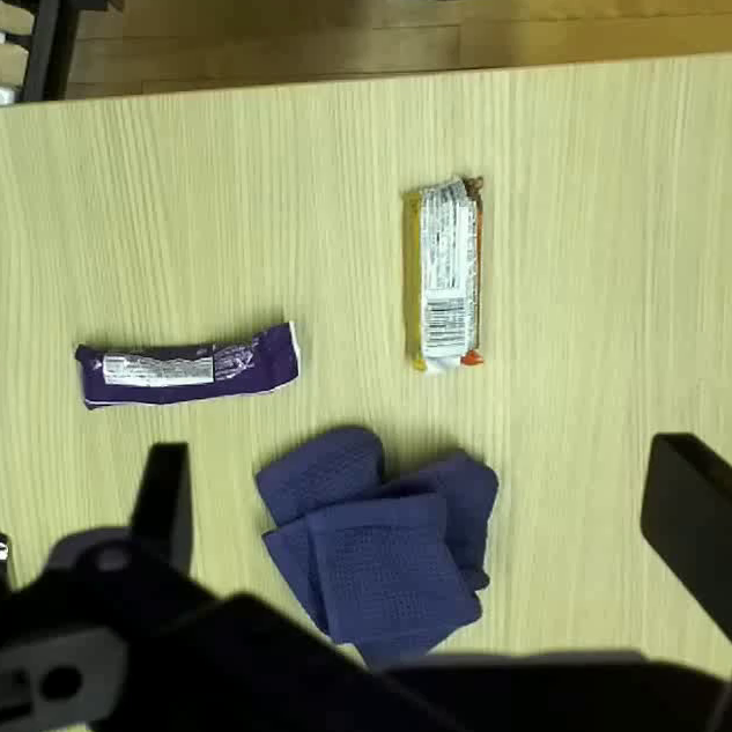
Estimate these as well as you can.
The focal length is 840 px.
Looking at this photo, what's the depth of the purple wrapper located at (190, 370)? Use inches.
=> 21.1 in.
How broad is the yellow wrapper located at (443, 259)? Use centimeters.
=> Around 4.7 cm, I'd say.
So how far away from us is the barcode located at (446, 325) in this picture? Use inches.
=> It's about 21.2 in away.
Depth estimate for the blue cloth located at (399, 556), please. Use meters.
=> 0.535 m.
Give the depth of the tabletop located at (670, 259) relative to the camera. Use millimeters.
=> 553 mm.
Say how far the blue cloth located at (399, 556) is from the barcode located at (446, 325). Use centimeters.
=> 15.0 cm or so.
